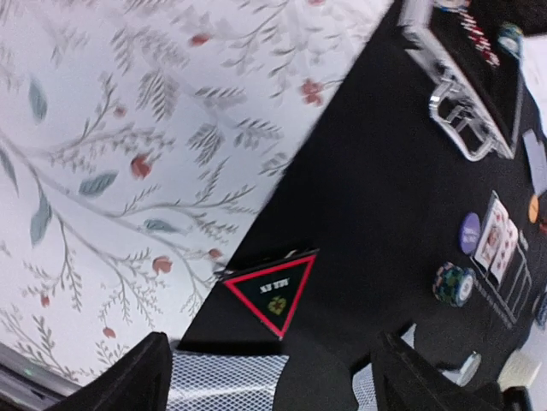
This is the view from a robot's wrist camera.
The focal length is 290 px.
Prompt: How far into the scene is point (477, 328), counting from the camera? Use cm. Reply in plain English.
Response: 33.3 centimetres or so.

Prompt: Does point (455, 267) appear closer to the camera than point (281, 169) in this picture? Yes or no?
Response: No

Prompt: Judging by depth only, is point (512, 147) nearer to the viewer than point (338, 136)? Yes or no?
Response: No

Prompt: Need depth of point (297, 375) from the camera. Use cm. Reply in plain English.
Response: The camera is 20.3 centimetres from point (297, 375).

Prompt: distance from camera to point (284, 315)? Use cm. Reply in plain English.
Response: About 18.0 centimetres.

